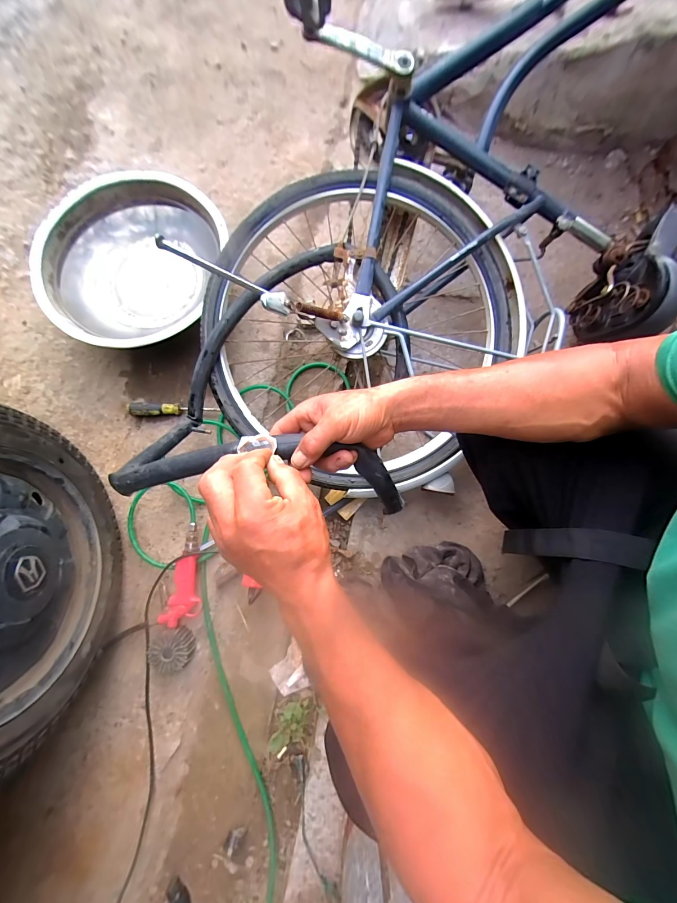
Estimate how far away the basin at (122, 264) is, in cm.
69.4
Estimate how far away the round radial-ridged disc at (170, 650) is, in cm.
59.1
